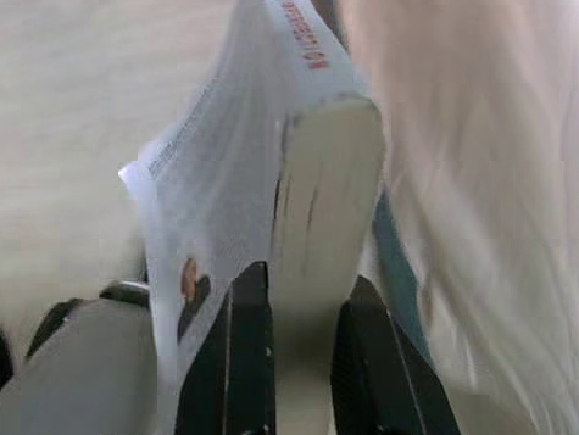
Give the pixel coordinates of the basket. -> not in this picture
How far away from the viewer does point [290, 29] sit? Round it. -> 10 cm
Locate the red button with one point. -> not in view
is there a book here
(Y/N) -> Y
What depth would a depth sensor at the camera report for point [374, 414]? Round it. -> 7 cm
